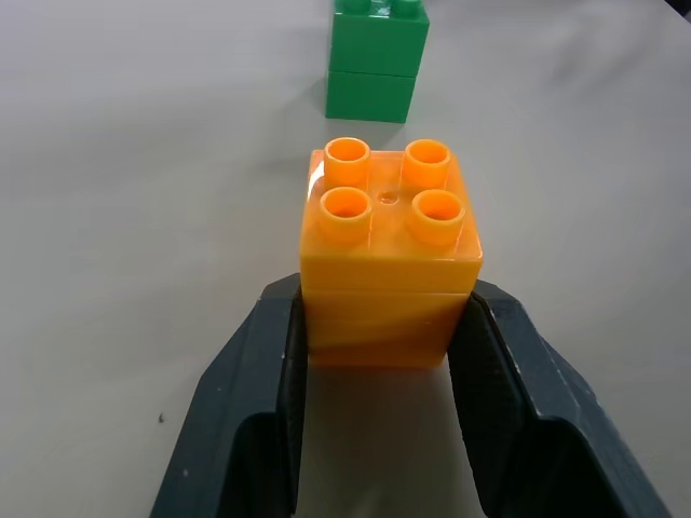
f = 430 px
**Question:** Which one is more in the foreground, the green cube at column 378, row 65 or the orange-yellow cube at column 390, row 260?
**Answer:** the orange-yellow cube

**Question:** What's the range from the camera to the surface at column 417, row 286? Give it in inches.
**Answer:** 3.1 inches

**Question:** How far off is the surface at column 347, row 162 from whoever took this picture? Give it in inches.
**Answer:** 3.3 inches

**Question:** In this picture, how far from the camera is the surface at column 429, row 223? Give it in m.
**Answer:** 0.074 metres

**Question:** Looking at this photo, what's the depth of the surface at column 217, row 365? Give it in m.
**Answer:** 0.066 metres

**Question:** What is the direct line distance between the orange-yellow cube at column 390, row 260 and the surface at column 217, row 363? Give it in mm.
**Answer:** 33 millimetres

